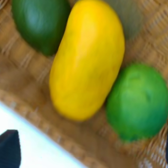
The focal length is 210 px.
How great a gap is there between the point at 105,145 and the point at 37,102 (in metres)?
0.098

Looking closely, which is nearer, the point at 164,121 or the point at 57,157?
the point at 164,121

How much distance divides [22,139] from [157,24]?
19.7 cm

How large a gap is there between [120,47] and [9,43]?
12.6 centimetres

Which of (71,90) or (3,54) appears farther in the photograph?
(3,54)

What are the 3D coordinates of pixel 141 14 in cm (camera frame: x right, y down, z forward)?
(6.3, -7.8, 23.7)

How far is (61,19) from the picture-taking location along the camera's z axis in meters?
0.199

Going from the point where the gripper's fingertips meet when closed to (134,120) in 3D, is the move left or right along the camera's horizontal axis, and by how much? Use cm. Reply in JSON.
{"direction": "right", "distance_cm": 4.3}

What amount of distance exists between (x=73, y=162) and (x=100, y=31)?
0.170 meters

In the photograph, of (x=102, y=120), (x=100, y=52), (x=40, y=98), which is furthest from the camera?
(x=102, y=120)

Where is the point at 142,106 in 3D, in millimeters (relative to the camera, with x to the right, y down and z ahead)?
(56, 22, 203)

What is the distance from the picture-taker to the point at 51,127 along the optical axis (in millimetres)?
194

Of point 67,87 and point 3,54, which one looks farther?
point 3,54

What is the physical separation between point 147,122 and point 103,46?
0.282 feet

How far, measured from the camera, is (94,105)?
20.8cm

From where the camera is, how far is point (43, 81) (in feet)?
0.811

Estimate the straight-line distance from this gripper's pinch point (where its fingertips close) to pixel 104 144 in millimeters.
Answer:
137

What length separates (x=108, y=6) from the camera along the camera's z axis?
19.8 centimetres

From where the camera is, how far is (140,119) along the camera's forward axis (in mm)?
204

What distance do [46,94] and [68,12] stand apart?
9.0 cm

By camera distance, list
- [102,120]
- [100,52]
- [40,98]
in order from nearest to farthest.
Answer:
1. [100,52]
2. [40,98]
3. [102,120]

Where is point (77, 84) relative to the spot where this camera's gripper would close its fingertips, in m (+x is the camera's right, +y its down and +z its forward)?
(-0.012, -0.031, 0.072)

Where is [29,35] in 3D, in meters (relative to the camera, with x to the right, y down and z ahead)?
(-0.052, -0.046, 0.203)

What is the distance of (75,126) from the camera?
8.92 inches

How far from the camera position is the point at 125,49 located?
0.847 ft

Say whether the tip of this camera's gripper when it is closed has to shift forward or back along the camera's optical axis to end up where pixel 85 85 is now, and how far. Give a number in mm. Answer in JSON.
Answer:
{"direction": "forward", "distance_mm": 72}

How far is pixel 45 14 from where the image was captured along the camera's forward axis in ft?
0.635
